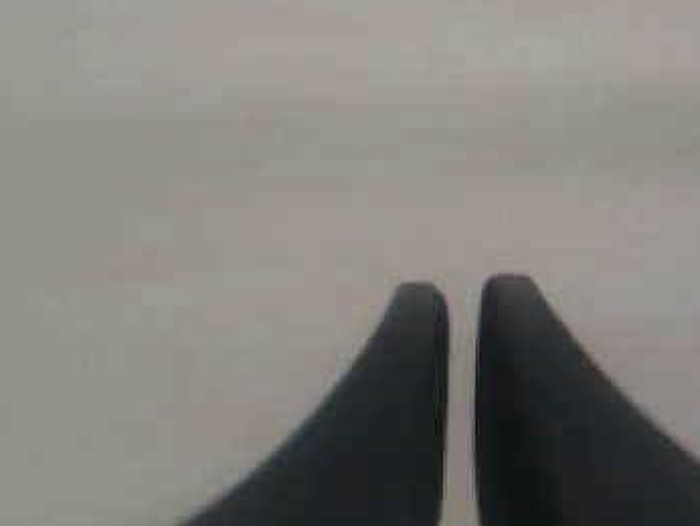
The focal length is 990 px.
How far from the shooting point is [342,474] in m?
0.077

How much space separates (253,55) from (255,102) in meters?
0.051

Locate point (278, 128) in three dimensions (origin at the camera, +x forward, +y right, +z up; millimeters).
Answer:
(487, -35, 65)

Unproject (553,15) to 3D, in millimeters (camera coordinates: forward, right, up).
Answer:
(546, 115, 140)

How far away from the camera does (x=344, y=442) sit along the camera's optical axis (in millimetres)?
82

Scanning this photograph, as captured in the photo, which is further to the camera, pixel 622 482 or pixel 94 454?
pixel 94 454

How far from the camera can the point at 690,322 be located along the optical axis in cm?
34.9

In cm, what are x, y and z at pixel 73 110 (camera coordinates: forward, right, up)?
(52.5, -14.0, 7.9)

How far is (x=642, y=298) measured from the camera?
14.26 inches

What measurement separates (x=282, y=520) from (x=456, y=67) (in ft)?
1.513

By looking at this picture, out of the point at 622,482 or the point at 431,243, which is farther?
the point at 431,243

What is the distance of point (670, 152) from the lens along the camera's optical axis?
1.408 feet

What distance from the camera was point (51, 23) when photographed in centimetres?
61.0

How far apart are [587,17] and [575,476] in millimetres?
502

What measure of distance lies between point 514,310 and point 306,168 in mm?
354

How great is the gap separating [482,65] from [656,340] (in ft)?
0.702

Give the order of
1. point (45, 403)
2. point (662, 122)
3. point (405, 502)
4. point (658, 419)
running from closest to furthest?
point (405, 502)
point (658, 419)
point (45, 403)
point (662, 122)

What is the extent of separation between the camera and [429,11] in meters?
0.568

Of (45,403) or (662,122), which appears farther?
(662,122)

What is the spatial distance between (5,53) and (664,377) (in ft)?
1.386

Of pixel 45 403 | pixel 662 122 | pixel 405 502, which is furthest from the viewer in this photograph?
pixel 662 122

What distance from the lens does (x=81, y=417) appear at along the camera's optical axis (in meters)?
0.358

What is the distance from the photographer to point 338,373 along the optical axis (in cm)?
35.5
